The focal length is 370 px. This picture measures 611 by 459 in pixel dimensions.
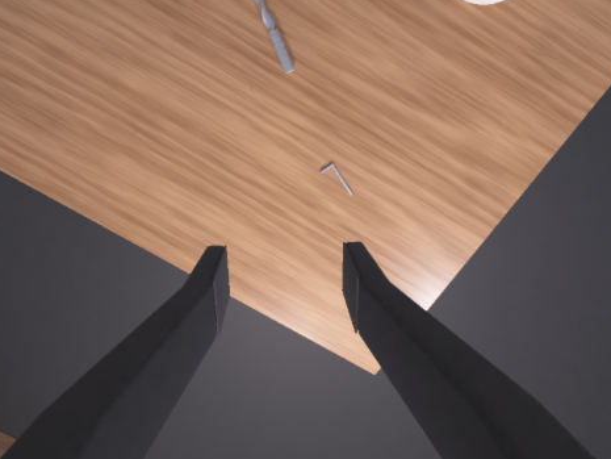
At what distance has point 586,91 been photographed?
373 mm

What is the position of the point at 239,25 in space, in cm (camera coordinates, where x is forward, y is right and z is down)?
(35.2, -6.6, -20.5)

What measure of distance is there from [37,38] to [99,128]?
105mm

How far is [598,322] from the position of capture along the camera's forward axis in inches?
52.11

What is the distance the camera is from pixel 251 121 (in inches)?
15.10

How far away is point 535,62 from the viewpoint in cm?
36.4

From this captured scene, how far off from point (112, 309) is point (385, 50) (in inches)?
52.44

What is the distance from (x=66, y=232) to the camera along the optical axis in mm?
1227

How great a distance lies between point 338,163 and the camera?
1.308 feet

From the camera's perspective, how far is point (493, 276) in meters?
1.27

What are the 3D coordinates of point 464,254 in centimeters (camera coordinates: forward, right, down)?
(43.4, 18.0, 2.6)

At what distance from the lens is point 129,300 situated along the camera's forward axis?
4.313ft
